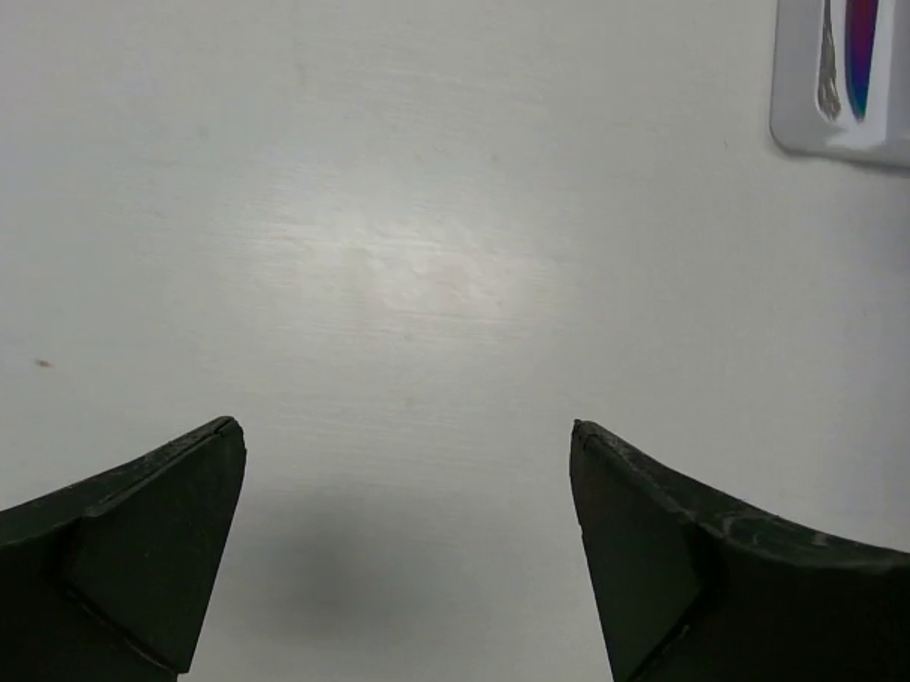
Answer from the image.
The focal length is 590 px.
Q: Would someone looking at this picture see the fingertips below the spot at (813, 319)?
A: yes
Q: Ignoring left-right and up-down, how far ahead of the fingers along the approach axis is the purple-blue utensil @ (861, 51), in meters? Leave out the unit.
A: 0.305
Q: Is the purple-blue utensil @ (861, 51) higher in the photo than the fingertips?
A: yes
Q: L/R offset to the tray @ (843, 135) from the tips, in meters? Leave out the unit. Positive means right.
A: 0.261
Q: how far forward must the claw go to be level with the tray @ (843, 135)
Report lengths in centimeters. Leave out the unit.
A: 25.8
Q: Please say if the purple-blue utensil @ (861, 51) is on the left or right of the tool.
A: right
